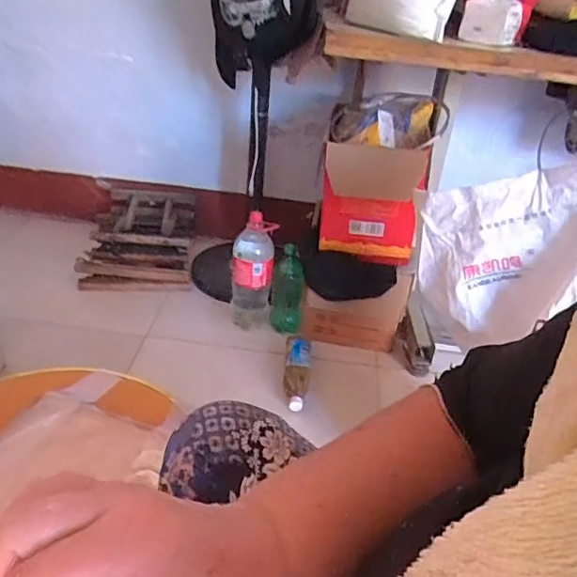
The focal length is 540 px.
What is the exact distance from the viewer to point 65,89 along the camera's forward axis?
5.747 feet

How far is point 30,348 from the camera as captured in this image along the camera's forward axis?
1263 mm

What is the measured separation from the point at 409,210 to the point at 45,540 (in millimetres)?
1129

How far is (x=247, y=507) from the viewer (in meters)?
0.283

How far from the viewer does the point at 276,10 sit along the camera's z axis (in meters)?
1.134

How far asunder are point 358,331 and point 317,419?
0.321 meters

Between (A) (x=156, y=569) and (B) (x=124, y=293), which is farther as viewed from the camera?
(B) (x=124, y=293)

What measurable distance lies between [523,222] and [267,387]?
688 mm

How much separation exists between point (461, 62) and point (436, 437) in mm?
927

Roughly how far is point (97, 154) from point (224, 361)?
99.9cm

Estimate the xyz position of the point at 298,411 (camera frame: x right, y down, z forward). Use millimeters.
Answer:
(22, 273, 1207)

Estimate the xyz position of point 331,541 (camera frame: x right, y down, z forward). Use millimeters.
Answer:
(22, 133, 284)

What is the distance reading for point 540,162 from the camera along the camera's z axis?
1719mm

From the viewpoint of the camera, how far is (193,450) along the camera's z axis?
1.607ft

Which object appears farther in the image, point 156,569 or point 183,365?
point 183,365

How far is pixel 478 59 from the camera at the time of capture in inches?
41.70

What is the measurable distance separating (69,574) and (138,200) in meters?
1.710

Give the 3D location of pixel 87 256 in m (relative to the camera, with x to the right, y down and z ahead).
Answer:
(-0.579, -0.093, 1.563)

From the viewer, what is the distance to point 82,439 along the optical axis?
2.830 feet

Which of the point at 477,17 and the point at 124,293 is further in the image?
the point at 124,293

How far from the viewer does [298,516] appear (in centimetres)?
27.6

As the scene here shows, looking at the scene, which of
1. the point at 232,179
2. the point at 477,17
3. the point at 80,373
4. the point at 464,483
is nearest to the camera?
the point at 464,483

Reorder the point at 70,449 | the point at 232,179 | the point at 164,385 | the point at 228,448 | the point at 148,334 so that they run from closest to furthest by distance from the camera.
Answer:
the point at 228,448 < the point at 70,449 < the point at 164,385 < the point at 148,334 < the point at 232,179
